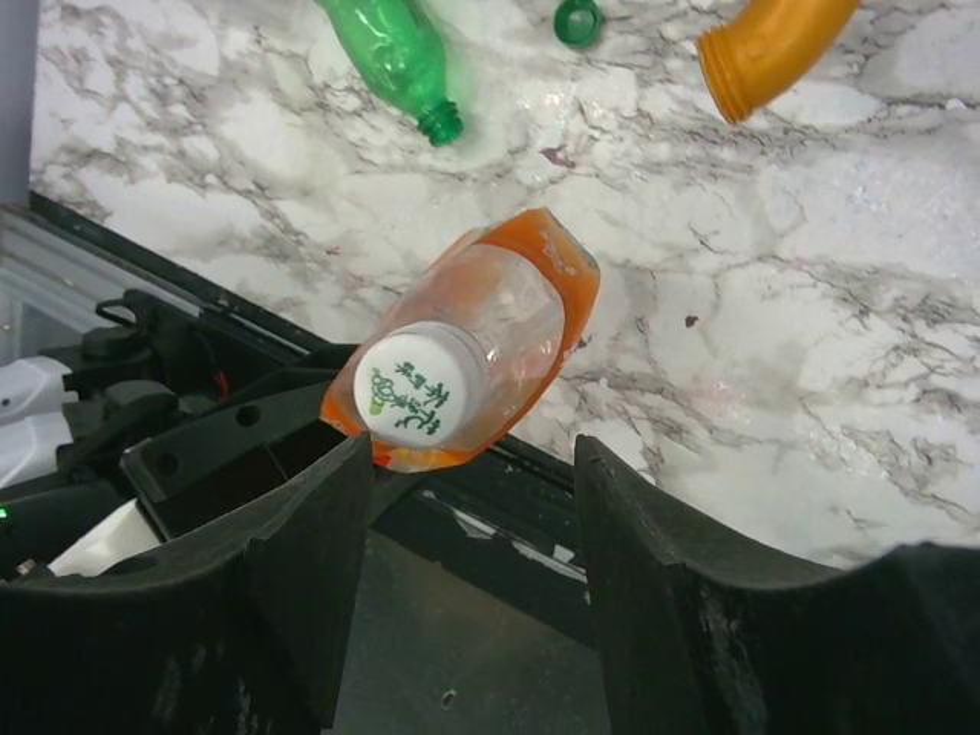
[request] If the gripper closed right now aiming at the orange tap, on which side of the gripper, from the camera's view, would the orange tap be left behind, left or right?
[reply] Right.
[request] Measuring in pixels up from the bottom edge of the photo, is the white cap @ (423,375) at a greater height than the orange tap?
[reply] No.
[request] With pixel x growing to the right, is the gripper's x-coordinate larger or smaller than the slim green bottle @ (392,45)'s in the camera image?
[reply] Larger.
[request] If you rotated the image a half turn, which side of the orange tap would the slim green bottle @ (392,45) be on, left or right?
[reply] Right.
